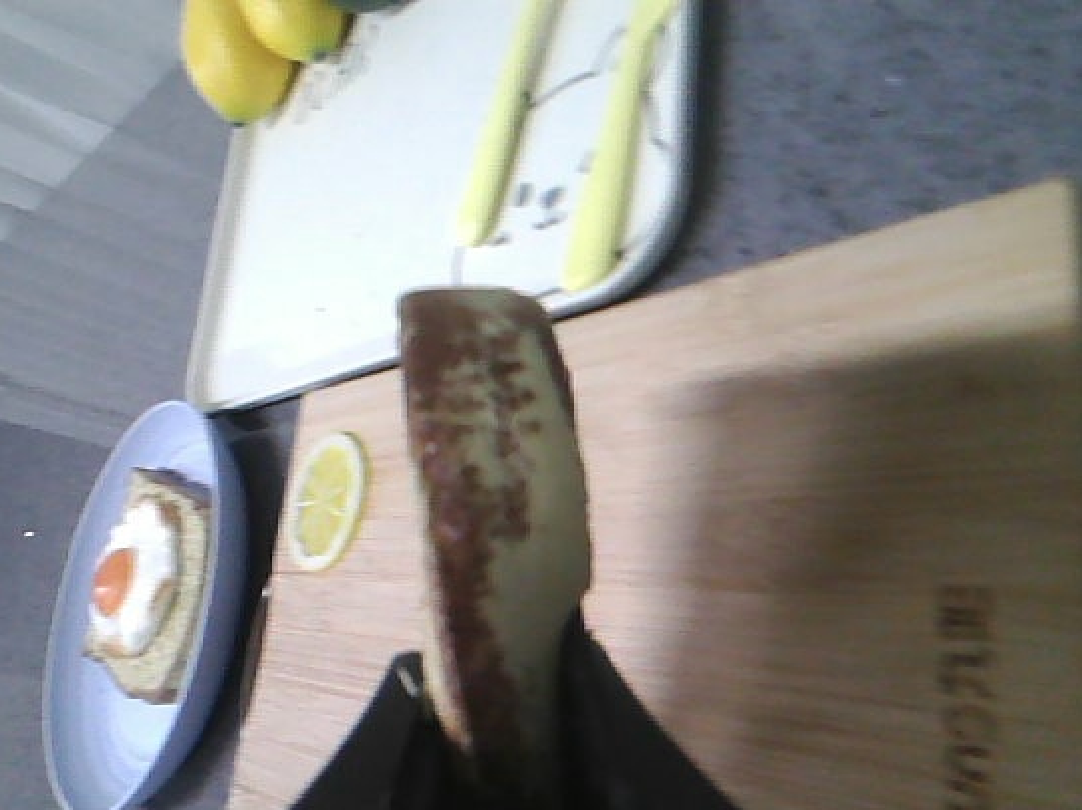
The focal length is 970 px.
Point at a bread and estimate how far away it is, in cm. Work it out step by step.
Position in the image: (495, 455)
Opposite edges: (483, 290), (520, 785)
Span in the image = √((520 − 483)² + (785 − 290)²) = 496 px
Actual span ≈ 5.5 cm
Distance = focal length × actual span / span in the image = 970 × 5.5 / 496 = 10.8 cm
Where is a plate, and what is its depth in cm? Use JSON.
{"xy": [116, 745], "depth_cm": 54.3}
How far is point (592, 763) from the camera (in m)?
0.086
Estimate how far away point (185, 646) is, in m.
0.468
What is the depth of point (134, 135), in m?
0.877
